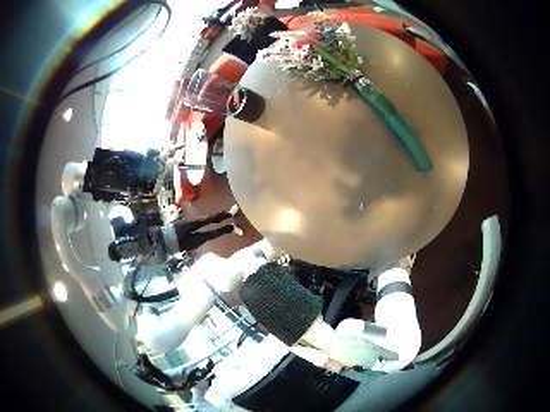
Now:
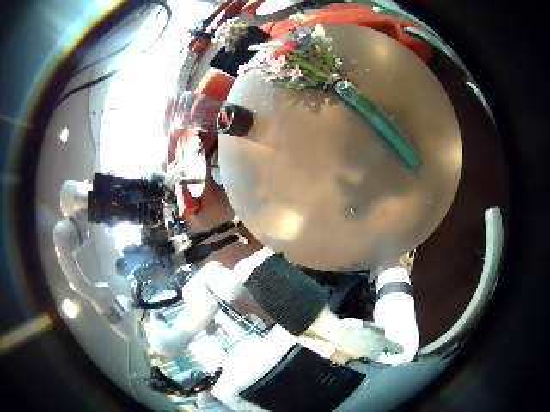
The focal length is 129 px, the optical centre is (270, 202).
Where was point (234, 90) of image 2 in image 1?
[249, 74]
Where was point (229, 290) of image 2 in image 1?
[224, 282]
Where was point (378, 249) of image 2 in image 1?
[380, 250]
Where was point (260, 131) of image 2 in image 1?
[271, 118]
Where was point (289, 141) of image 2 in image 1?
[301, 131]
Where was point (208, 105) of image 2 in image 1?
[220, 87]
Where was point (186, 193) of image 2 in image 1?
[184, 179]
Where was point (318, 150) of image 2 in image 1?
[330, 143]
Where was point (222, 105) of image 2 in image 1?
[235, 88]
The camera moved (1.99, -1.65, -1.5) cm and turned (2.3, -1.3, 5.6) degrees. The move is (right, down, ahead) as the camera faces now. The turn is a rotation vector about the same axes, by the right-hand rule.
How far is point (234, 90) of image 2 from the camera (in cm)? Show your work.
Match in image 1: (249, 74)
Lens distortion: too large to triangulate
Depth ~ 47.1 cm
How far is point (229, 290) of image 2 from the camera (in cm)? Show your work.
Match in image 1: (224, 282)
Lens distortion: too large to triangulate
Depth ~ 33.2 cm
